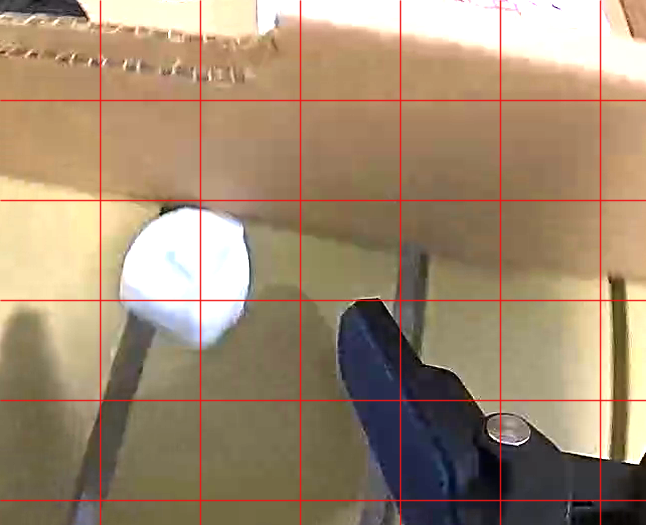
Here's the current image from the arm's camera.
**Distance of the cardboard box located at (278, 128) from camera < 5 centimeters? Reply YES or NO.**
NO

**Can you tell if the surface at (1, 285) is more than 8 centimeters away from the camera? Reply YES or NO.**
YES

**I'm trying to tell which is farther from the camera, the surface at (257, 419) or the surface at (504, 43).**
surface at (257, 419)

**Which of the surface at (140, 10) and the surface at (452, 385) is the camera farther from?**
surface at (140, 10)

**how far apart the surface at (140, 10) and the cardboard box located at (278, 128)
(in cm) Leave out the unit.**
9.0

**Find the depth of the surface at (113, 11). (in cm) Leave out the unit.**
16.7

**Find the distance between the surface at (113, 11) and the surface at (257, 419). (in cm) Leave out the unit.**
12.5

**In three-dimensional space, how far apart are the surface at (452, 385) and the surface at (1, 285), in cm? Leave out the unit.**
10.3

